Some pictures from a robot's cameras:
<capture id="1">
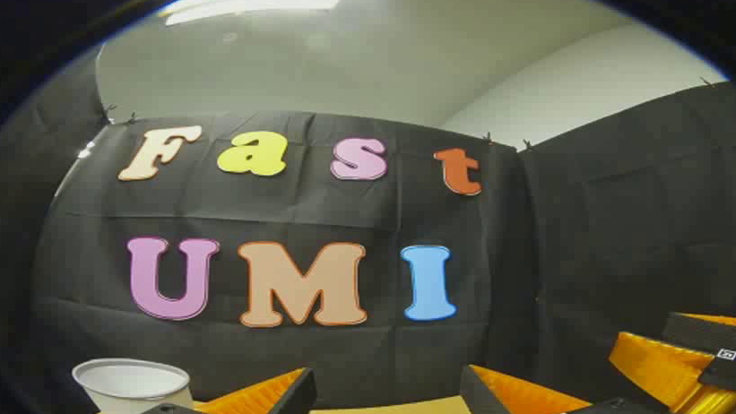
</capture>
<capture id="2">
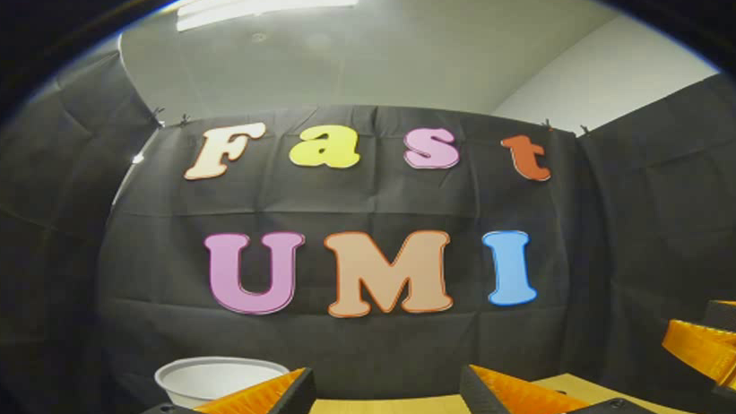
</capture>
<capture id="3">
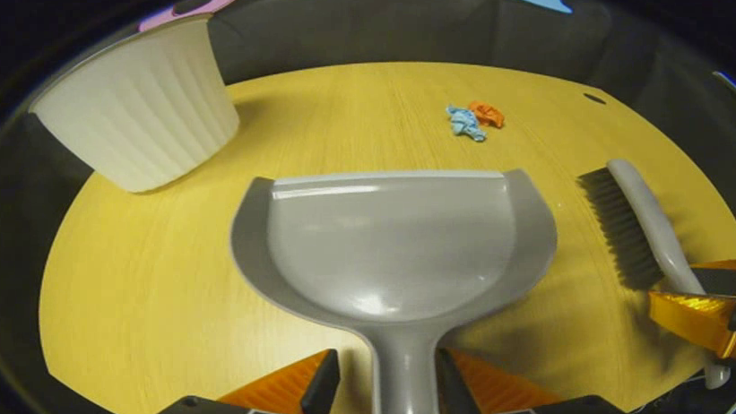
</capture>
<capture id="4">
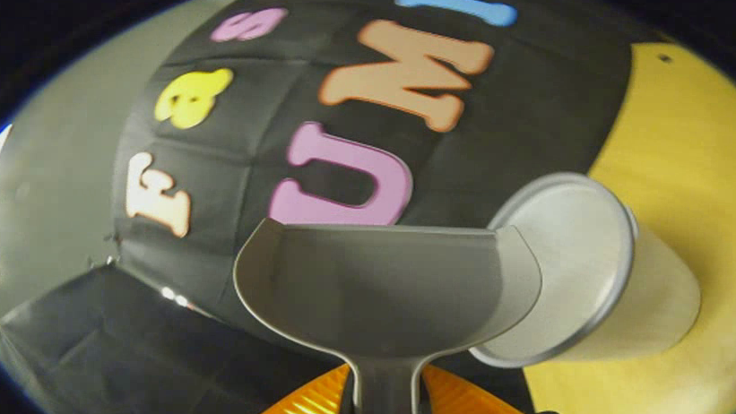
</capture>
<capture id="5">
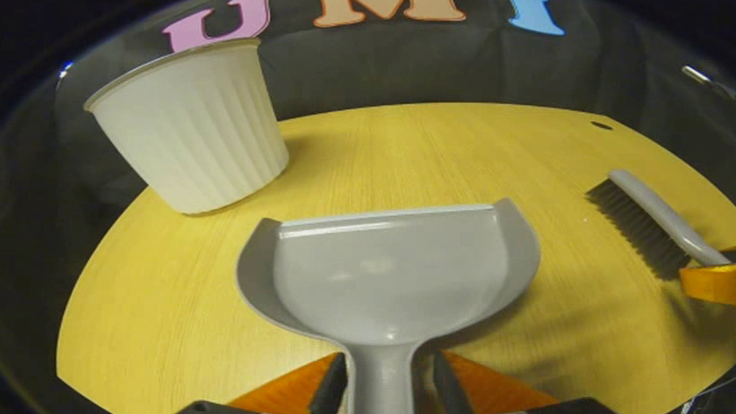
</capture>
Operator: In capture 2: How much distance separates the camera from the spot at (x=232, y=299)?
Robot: Estimated at 73.6 cm.
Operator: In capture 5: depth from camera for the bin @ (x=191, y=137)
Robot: 22.5 cm or so.
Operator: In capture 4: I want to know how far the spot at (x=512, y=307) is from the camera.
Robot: Depth: 12.4 cm.
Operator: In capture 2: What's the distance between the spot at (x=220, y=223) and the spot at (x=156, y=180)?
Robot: roughly 39.6 cm
